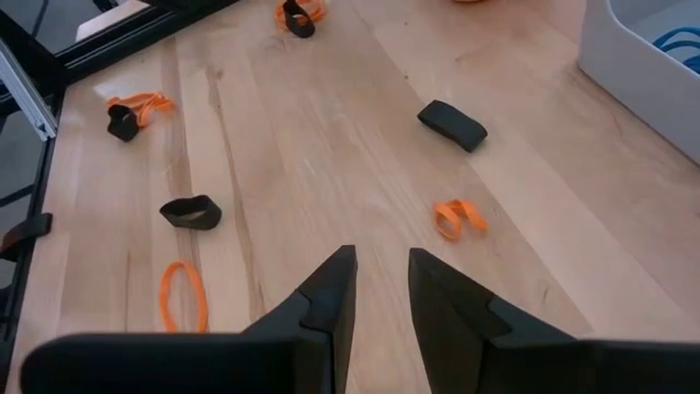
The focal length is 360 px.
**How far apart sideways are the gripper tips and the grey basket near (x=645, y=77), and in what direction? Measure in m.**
right 0.183 metres

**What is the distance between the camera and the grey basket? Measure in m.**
0.233 metres

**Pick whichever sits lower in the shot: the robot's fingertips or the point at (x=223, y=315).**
the point at (x=223, y=315)

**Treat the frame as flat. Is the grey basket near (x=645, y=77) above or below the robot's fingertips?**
above

